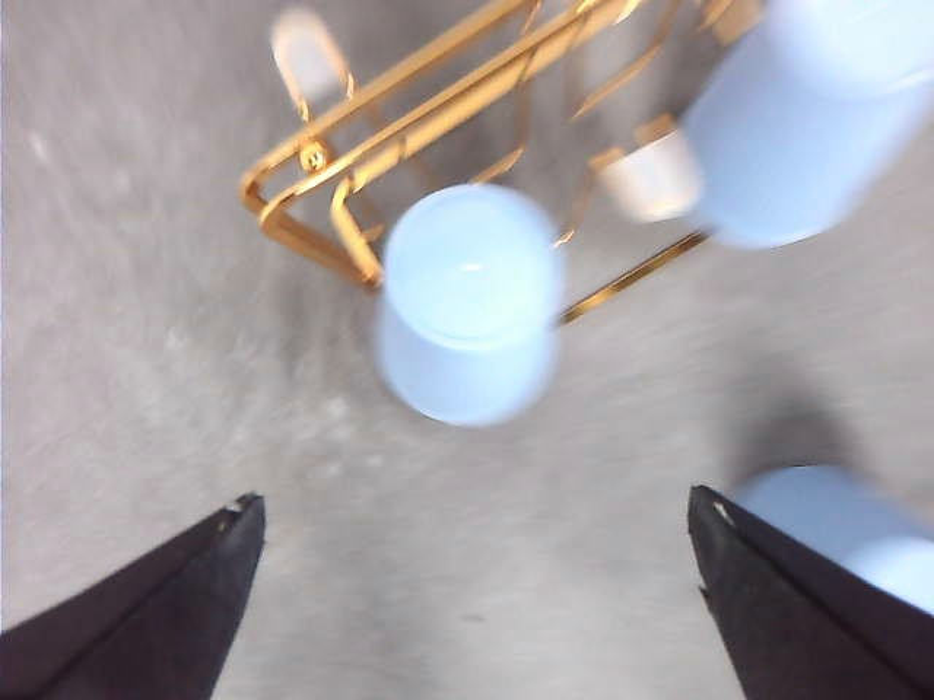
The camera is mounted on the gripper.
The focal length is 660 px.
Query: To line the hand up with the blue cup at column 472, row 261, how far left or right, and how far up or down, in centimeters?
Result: left: 0.3 centimeters / up: 2.1 centimeters
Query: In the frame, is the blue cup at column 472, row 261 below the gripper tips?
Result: no
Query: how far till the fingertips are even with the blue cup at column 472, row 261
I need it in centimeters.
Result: 11.3 centimeters
